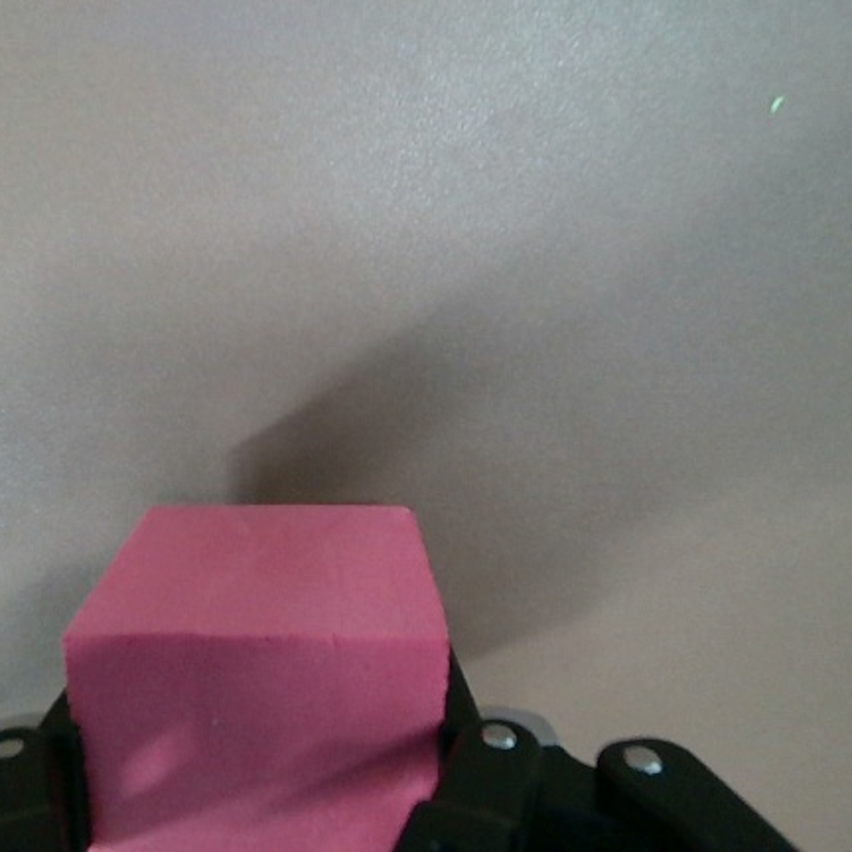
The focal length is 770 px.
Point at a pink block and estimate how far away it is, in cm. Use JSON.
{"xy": [255, 649], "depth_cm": 11.3}
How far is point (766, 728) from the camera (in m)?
0.202
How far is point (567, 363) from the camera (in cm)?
18.7
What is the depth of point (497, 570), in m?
0.198
